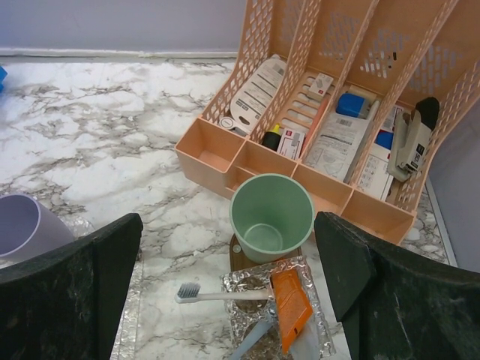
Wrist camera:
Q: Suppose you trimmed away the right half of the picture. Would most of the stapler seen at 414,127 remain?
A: No
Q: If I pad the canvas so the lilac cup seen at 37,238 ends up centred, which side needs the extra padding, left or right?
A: Left
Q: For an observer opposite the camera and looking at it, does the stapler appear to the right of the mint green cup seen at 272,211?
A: No
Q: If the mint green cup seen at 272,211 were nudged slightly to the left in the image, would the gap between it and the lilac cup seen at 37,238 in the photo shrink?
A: Yes
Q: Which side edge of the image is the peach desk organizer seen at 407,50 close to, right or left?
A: Right
